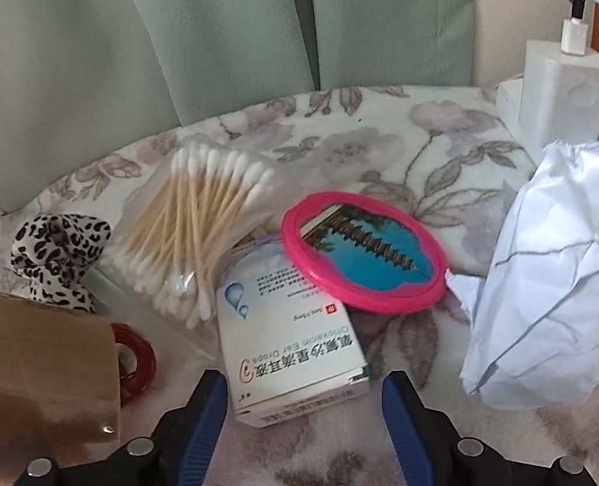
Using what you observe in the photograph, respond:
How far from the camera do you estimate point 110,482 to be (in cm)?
5.5

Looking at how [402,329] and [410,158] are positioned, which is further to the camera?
[410,158]

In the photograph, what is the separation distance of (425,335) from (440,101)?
7.30 inches

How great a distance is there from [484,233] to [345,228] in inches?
2.70

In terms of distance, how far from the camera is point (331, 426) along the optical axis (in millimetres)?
114

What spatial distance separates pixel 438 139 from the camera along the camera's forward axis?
207mm

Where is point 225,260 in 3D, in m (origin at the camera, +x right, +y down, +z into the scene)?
(-0.027, 0.006, 0.130)

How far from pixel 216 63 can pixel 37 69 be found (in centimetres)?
14.7

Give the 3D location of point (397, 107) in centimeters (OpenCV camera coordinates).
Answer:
(7.0, -10.0, 24.1)

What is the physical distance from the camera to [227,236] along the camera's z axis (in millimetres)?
131

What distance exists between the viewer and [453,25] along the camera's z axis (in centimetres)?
21.5

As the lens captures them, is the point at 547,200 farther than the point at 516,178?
No

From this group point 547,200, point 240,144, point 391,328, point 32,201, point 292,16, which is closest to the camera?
point 547,200

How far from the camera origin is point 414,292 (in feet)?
0.402

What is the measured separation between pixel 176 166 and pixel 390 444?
0.460 feet

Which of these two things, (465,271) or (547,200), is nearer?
(547,200)

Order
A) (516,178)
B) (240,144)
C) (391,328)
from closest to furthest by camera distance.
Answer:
(391,328)
(516,178)
(240,144)

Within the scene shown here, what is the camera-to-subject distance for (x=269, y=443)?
114 millimetres

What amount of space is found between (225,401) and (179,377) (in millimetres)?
43

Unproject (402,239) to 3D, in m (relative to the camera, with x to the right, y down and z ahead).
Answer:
(0.043, -0.002, 0.145)

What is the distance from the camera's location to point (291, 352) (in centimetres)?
10.9

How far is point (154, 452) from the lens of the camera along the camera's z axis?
6.7 cm

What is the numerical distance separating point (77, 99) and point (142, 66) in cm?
6.5
